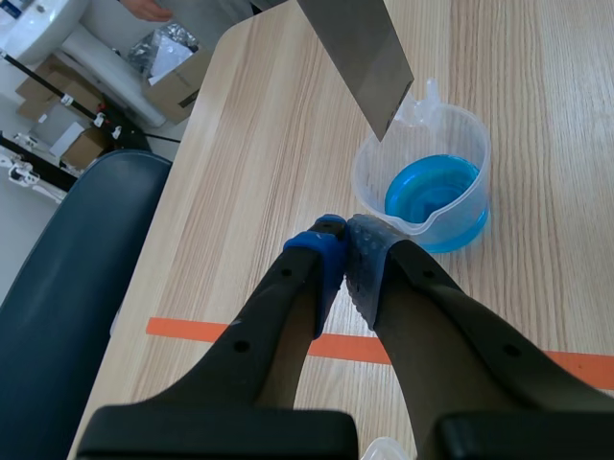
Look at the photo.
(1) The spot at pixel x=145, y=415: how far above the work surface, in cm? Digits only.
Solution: 26.0
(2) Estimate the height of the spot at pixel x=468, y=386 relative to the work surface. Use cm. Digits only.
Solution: 21.5
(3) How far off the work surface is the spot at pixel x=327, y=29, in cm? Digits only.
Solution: 21.5
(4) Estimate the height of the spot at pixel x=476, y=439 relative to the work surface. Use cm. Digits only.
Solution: 24.3
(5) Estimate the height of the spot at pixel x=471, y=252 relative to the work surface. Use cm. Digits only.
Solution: 0.0
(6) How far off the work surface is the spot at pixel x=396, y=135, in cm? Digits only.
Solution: 7.5
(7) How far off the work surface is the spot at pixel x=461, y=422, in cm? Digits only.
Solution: 24.3
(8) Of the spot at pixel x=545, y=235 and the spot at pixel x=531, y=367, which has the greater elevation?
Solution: spot at pixel x=531, y=367
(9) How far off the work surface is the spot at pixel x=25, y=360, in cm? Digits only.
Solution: 3.5
